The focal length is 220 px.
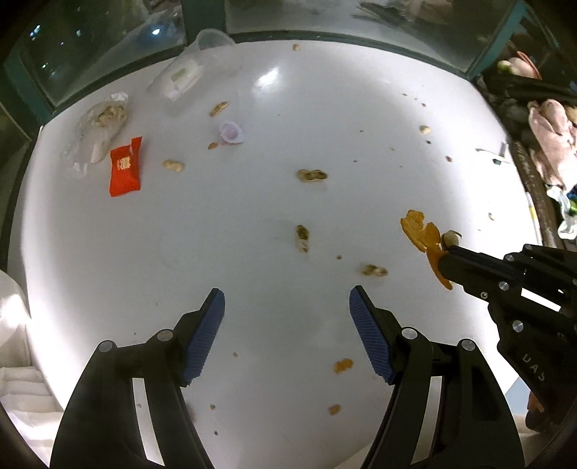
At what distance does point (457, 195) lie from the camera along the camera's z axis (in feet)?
0.828

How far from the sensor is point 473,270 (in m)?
0.094

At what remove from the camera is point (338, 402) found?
168mm

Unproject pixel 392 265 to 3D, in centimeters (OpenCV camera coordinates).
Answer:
(11.2, 3.2, 21.4)

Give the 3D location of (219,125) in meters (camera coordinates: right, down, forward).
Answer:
(-0.085, -0.140, 0.251)

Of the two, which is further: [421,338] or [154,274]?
[154,274]

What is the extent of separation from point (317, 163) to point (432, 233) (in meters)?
0.156

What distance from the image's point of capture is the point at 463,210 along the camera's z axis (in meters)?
0.246

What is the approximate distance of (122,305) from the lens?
0.179 m

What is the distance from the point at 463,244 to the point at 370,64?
1.272ft

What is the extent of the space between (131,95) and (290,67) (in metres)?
0.293

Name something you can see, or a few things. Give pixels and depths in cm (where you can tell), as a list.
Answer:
- clear cup (188,72)
- red wrapper (124,167): 19.9 cm

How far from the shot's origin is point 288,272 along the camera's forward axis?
20.5 centimetres

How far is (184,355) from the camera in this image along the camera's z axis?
0.066 m

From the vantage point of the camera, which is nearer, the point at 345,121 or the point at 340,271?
the point at 340,271

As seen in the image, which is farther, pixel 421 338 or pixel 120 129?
pixel 120 129

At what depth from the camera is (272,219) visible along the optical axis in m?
0.219

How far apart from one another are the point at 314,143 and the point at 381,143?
0.314ft
